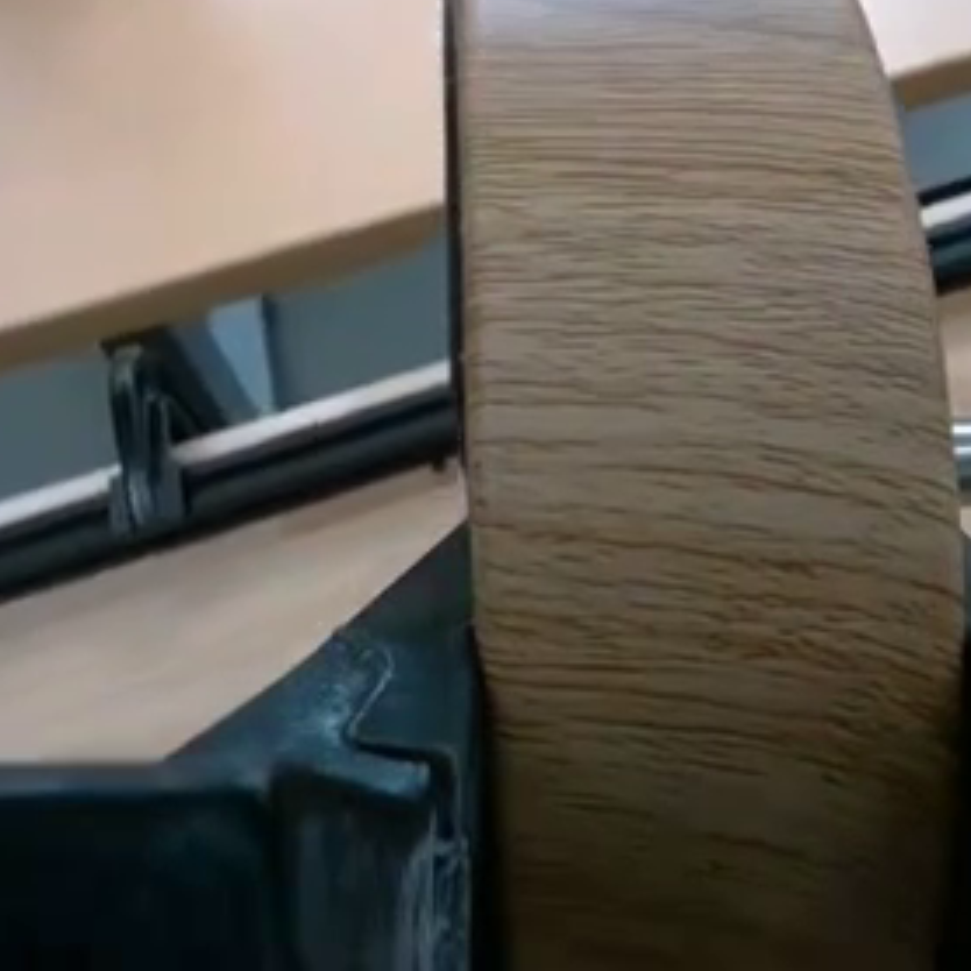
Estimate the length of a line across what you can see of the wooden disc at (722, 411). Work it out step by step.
Real size ≈ 3.4 cm
Edge pixels: (465, 431), (946, 395)
Apparent size = sqrt((946 - 465)^2 + (431 - 395)^2) = 482 px
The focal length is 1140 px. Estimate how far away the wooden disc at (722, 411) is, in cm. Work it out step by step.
Depth = focal length * real size / apparent size = 1140 * 3.4 / 482 = 8.0 cm
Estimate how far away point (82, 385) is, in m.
0.509
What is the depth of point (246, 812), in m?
0.037
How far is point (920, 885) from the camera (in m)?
0.077
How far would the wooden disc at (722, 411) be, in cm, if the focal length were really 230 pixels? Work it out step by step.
Depth = focal length * real size / apparent size = 230 * 3.4 / 482 = 1.6 cm
